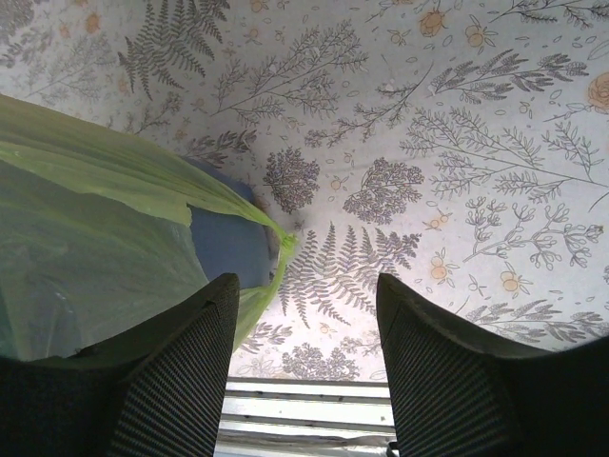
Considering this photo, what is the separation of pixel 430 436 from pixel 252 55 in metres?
0.366

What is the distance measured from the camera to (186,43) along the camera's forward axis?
15.15 inches

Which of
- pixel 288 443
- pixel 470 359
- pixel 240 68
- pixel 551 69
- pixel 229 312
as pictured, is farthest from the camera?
pixel 288 443

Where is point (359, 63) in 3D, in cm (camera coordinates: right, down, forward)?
(4.8, -15.3, 32.9)

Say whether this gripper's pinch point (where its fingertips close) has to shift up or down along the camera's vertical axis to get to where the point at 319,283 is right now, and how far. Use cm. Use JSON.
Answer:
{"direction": "down", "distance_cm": 3.1}

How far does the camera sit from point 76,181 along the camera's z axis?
0.499ft

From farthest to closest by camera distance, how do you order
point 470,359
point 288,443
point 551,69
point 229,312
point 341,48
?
point 288,443
point 341,48
point 551,69
point 229,312
point 470,359

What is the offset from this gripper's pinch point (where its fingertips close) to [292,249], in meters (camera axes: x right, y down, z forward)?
(-0.013, -0.003, 0.209)

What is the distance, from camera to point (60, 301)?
5.67 inches

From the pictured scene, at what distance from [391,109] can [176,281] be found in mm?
234

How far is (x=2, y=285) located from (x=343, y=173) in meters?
0.270

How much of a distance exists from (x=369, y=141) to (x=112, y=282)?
24.5cm

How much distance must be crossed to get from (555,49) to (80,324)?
36.1 cm

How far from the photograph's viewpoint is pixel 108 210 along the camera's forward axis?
0.171 meters

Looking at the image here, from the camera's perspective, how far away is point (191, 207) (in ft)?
0.775

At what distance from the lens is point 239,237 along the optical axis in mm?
294

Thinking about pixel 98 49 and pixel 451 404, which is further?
pixel 98 49

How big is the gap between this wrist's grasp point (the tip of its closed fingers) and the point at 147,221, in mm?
95

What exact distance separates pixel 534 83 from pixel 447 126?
70 millimetres

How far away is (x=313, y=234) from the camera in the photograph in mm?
364

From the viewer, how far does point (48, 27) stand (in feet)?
1.459

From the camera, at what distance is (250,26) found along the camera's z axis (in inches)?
14.21

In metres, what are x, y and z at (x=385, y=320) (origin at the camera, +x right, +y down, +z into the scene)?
(0.027, 0.030, 0.127)

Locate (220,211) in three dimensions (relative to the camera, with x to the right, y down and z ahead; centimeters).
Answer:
(-6.2, -1.6, 26.8)

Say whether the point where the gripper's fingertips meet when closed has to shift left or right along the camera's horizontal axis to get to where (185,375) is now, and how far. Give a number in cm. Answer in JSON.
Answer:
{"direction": "left", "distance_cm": 2.8}

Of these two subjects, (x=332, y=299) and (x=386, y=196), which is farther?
(x=332, y=299)

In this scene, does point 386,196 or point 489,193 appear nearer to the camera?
point 489,193
